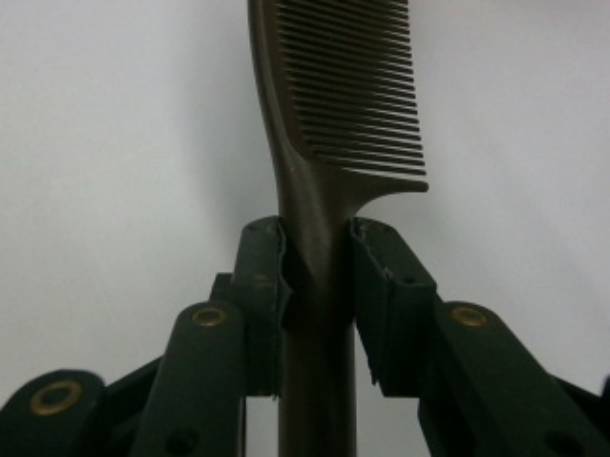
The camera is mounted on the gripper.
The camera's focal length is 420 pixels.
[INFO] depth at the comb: 10 centimetres
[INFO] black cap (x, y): Black cap not visible
